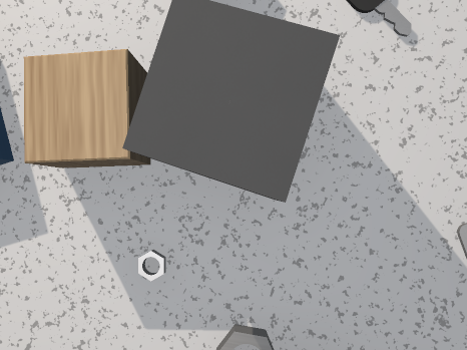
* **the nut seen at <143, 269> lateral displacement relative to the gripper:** Left 22 millimeters.
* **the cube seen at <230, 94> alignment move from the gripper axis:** Right 13 millimeters / up 6 millimeters.
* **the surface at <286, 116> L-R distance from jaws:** Right 33 millimeters.
